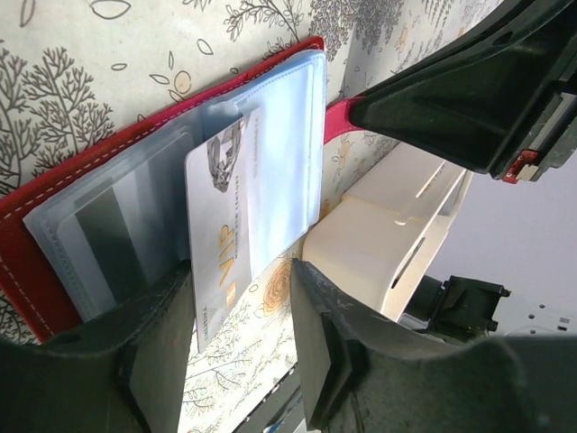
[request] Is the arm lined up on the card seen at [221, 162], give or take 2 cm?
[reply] no
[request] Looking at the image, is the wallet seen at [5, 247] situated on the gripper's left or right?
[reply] left
